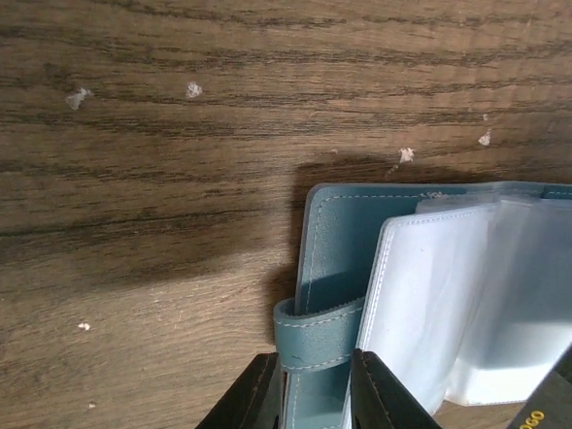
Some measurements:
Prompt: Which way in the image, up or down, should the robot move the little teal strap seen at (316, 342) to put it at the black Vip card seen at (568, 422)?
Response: down

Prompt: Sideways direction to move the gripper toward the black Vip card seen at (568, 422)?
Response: right

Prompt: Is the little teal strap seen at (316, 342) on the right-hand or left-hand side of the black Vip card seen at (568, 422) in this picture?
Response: left

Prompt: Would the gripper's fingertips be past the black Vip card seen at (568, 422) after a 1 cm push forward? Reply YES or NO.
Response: NO

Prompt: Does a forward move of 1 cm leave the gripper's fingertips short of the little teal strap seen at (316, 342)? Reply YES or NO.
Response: YES

